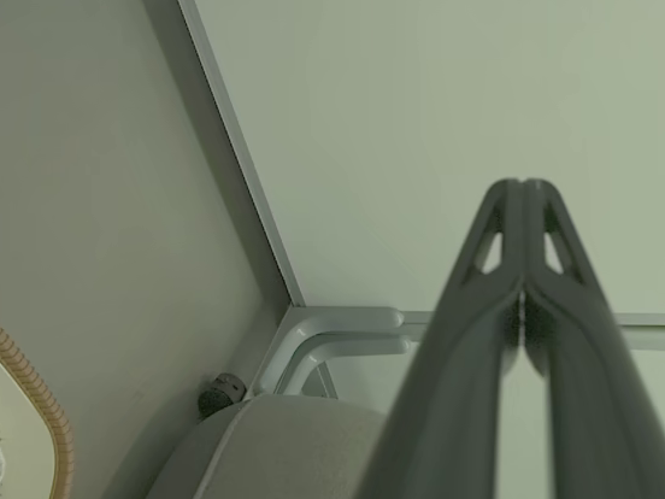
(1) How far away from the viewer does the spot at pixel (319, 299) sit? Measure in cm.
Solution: around 100.6 cm
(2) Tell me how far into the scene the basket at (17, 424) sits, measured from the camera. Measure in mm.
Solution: around 500 mm
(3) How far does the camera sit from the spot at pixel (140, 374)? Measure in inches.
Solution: around 31.8 in
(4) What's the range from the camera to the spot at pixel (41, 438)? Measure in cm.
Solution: around 50.1 cm
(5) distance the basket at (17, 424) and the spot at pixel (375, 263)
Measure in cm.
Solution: around 50.9 cm
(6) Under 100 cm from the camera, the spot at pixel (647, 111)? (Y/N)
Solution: Y
